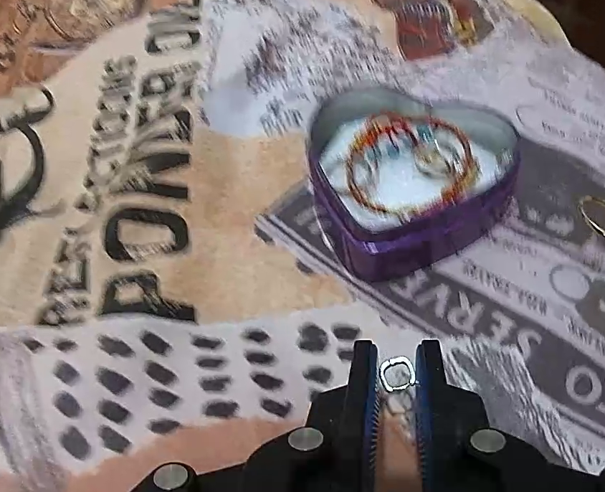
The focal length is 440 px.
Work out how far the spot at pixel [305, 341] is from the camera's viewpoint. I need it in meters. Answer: 0.165 meters
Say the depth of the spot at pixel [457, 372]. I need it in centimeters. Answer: 14.9 centimeters
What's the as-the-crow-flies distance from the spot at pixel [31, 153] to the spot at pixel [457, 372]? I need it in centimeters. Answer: 24.5 centimeters
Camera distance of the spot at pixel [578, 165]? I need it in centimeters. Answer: 20.3 centimeters
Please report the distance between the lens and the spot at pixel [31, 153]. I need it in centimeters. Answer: 21.6 centimeters
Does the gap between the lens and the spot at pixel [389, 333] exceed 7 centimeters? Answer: yes
